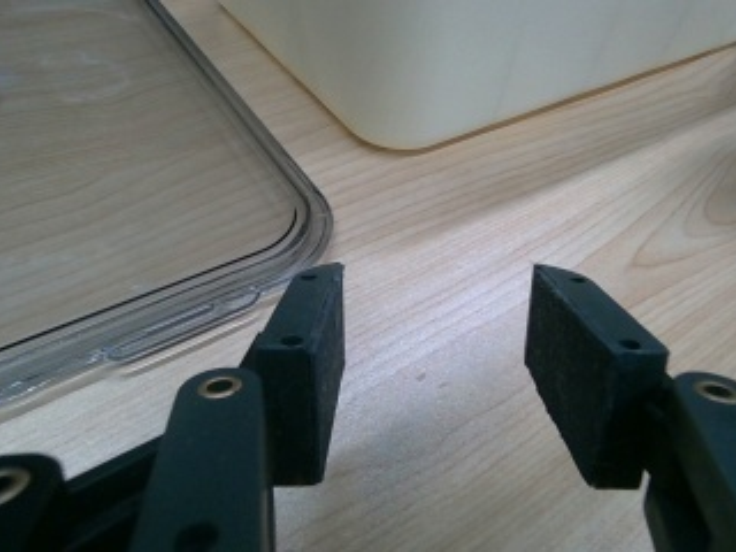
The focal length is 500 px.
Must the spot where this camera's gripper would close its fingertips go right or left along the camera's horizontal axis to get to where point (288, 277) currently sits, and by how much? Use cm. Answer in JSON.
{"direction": "left", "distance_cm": 3.9}

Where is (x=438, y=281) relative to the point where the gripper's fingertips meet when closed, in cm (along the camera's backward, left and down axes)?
(-4.4, -0.7, -0.5)

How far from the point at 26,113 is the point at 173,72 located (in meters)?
0.06

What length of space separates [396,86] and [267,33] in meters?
0.09

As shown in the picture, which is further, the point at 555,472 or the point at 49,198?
the point at 49,198

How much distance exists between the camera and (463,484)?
0.381 feet

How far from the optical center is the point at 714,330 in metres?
0.15

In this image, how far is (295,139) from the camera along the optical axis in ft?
0.66

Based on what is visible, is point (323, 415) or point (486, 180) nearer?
point (323, 415)

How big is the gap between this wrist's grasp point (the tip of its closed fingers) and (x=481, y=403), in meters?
0.04

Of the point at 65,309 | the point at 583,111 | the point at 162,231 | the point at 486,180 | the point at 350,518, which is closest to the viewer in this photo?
the point at 350,518

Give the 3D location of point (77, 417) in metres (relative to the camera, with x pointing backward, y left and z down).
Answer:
(-0.122, 0.070, 0.034)

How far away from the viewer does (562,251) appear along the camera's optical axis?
16.8cm

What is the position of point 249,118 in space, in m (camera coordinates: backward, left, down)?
(-0.203, 0.048, -0.064)

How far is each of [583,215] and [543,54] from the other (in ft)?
0.22

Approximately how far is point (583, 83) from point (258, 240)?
0.547 ft

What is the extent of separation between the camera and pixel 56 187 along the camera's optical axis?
0.569 ft

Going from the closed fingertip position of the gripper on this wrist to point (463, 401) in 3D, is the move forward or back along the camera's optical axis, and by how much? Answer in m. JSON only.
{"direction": "forward", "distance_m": 0.018}

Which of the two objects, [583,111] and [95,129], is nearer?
[95,129]

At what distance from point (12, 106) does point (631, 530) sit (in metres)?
0.25

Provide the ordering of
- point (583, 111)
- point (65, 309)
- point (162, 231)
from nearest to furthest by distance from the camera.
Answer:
1. point (65, 309)
2. point (162, 231)
3. point (583, 111)

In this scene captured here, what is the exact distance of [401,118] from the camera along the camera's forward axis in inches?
7.22

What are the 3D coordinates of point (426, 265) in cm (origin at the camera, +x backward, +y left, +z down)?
(-16.1, -1.9, -0.3)

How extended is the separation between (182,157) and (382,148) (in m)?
0.08

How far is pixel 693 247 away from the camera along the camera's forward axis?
0.17m

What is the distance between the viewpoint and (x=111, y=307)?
0.14 m

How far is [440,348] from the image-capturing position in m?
0.14
